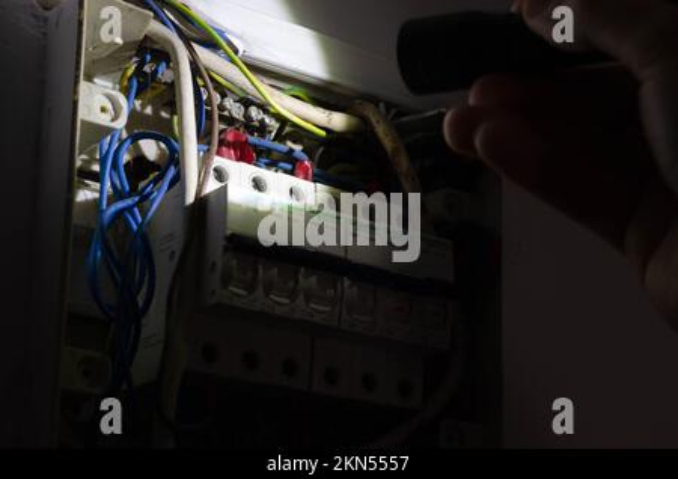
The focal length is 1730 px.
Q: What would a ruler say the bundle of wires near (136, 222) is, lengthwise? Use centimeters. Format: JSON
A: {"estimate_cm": 15.9}
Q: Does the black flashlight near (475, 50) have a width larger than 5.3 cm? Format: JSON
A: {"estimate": false}
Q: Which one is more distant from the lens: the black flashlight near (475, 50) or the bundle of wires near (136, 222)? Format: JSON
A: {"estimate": "bundle of wires"}
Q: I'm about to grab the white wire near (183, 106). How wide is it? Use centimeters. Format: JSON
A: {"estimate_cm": 0.9}
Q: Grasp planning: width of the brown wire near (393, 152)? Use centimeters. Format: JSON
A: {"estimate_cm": 1.0}
